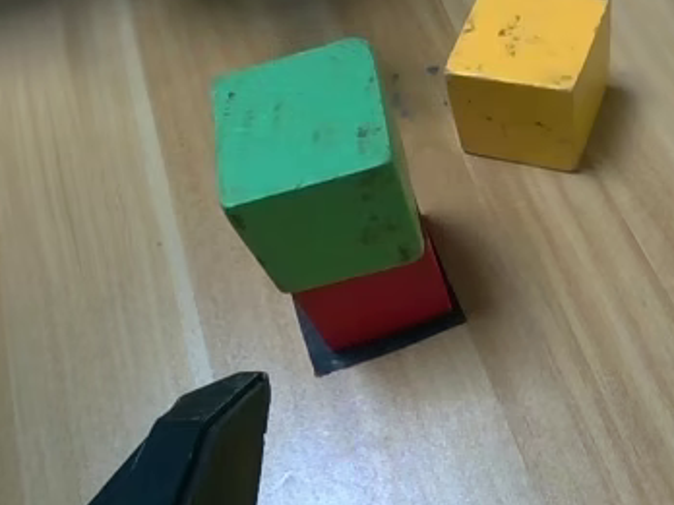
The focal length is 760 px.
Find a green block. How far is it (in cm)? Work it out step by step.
Position in the image: (314, 194)
Edge pixels: (278, 60), (341, 280)
Apparent size = sqrt((341 - 278)^2 + (280 - 60)^2) = 229 px
True size: about 5.4 cm
Distance from the camera = focal length * true size / apparent size = 760 * 5.4 / 229 = 17.9 cm
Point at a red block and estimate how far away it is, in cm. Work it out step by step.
Position in the image: (363, 310)
Edge pixels: (317, 328), (440, 270)
Apparent size = sqrt((440 - 317)^2 + (328 - 270)^2) = 136 px
True size: about 3.9 cm
Distance from the camera = focal length * true size / apparent size = 760 * 3.9 / 136 = 21.8 cm
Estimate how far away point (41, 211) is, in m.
0.28
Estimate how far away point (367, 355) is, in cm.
23.5
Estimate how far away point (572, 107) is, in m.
0.22
